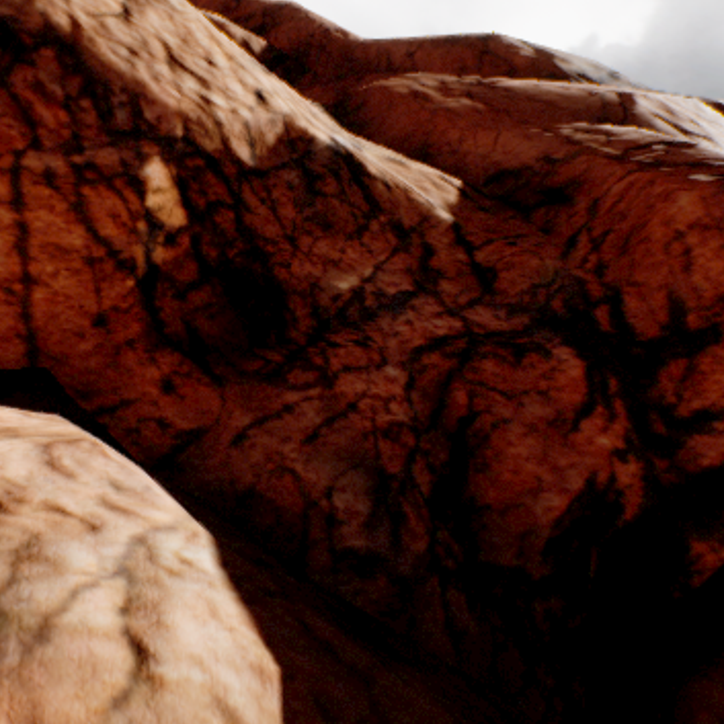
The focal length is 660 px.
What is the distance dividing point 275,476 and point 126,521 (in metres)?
2.99

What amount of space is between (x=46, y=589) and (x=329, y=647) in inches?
81.6

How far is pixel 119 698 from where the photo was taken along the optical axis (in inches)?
155

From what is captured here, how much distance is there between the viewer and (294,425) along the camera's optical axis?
8.41 metres

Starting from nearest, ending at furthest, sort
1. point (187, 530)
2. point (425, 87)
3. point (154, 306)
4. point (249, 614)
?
point (249, 614) → point (187, 530) → point (154, 306) → point (425, 87)

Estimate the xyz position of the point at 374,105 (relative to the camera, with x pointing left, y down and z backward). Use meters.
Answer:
(-0.29, -6.66, -16.47)

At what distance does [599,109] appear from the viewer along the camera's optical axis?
14.7 m

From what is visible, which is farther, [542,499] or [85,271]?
[542,499]

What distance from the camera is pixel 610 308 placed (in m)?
9.77

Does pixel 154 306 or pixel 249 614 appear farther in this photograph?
pixel 154 306

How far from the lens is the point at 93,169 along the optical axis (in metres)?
7.41

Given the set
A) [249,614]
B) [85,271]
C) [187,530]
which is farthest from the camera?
[85,271]

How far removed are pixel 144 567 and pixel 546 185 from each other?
9.83 meters

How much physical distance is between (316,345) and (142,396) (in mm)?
2472

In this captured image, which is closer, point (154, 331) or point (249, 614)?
point (249, 614)

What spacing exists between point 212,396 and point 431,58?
1599cm

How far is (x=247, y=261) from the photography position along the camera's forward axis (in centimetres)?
895

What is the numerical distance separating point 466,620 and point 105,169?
7.00m

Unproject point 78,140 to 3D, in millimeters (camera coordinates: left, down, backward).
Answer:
(3448, -2703, -7425)

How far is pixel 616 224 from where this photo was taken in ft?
34.0

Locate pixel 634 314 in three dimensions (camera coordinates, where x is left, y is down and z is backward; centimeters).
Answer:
(-374, -72, -961)

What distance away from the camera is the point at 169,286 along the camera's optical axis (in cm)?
827

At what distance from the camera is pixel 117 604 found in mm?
4427
